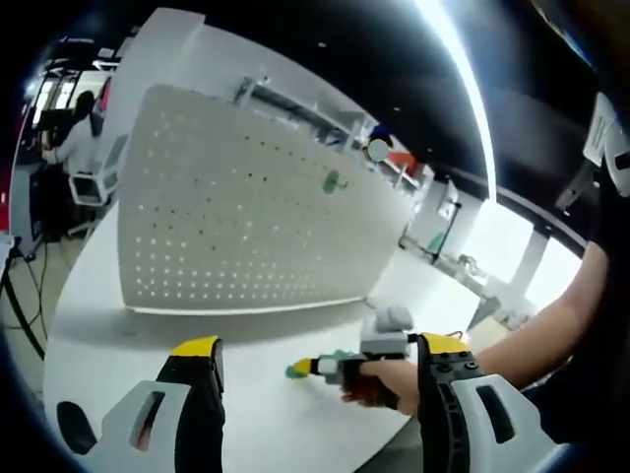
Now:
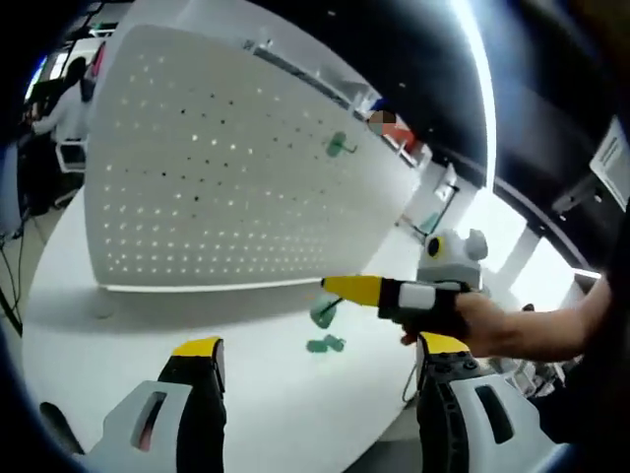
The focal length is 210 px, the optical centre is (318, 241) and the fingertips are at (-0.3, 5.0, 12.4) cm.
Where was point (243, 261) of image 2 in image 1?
[258, 287]
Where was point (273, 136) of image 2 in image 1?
[275, 180]
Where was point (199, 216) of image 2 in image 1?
[218, 248]
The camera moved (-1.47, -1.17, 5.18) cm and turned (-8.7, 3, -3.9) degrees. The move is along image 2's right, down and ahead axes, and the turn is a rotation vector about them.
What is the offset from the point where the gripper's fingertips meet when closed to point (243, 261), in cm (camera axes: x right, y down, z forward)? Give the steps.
In image 1: (258, 287)
Lens distortion: too large to triangulate
Depth ≈ 35.8 cm
Right of the camera ≈ -13.3 cm
Down from the camera ≈ 3.7 cm
From the fingertips = (right, down, depth) − fingertips = (-13.3, 3.7, 35.8) − (-0.3, 5.0, 12.4) = (-13.0, -1.3, 23.4) cm
Between the fingers? no
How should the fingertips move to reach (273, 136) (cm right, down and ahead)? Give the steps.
In image 1: (275, 180)
Lens distortion: too large to triangulate
Depth ≈ 24.8 cm
Right of the camera ≈ -5.9 cm
Down from the camera ≈ -13.8 cm
From the fingertips = (right, down, depth) − fingertips = (-5.9, -13.8, 24.8) − (-0.3, 5.0, 12.4) = (-5.6, -18.8, 12.4) cm
Between the fingers? no
